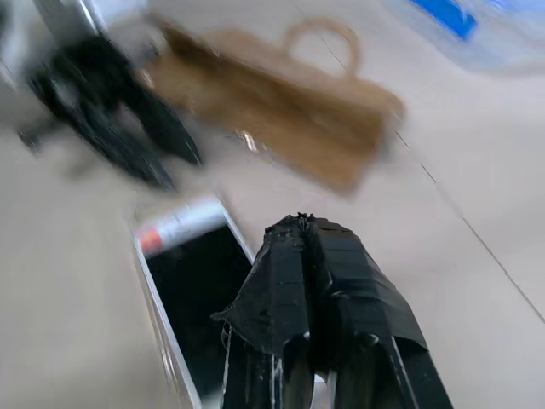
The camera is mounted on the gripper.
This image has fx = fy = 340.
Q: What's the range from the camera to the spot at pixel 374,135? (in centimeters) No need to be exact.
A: 24 cm, roughly.
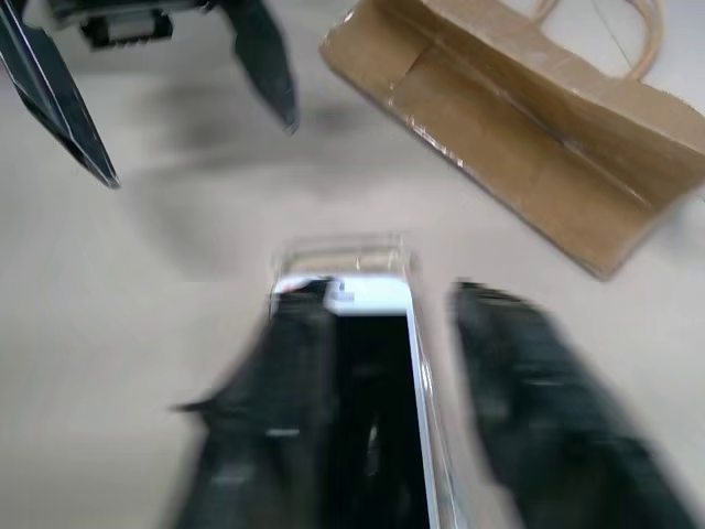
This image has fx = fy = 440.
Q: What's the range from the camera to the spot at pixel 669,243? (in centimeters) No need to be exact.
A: 20 cm, roughly.
